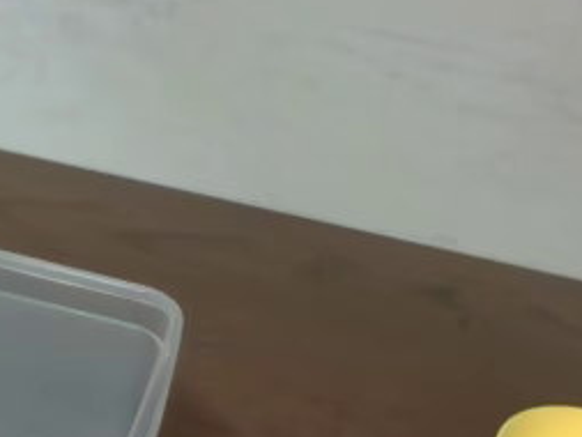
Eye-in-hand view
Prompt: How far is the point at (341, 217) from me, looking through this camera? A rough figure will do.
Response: 61 cm

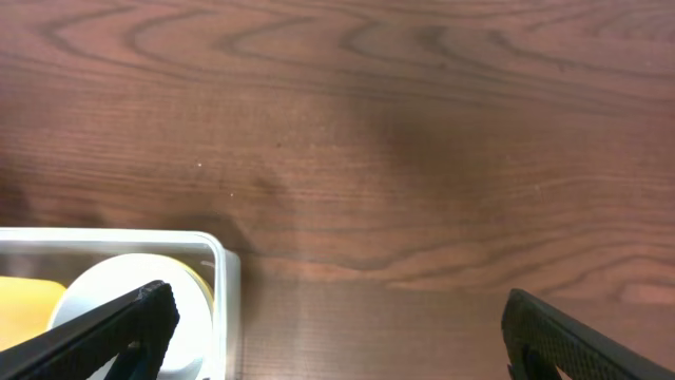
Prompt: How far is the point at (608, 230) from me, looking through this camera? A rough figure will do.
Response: 34 cm

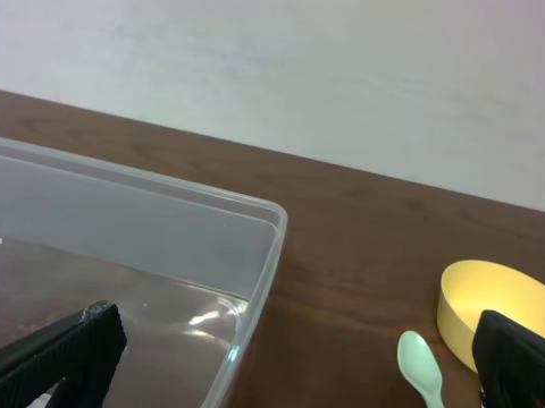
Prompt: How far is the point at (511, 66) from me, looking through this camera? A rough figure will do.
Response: 47 cm

